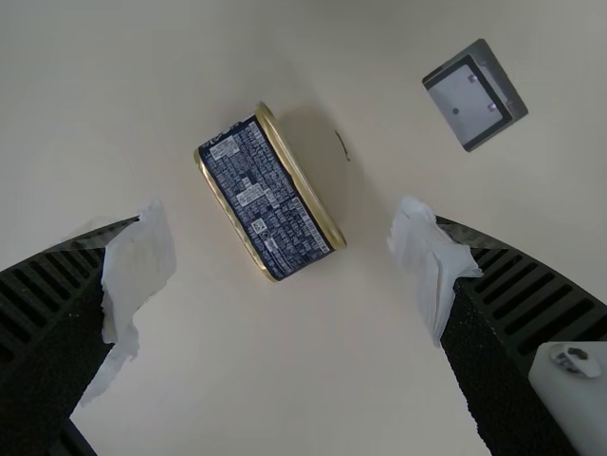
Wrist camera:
To pick up the can, how wide is it across (centimeters)?
That'd be about 5.0 centimeters.
Compute the depth of the can in camera coordinates. In centimeters, please.
That's 21.3 centimeters.
Figure out the length of the can. In centimeters, please.
That's around 9.0 centimeters.
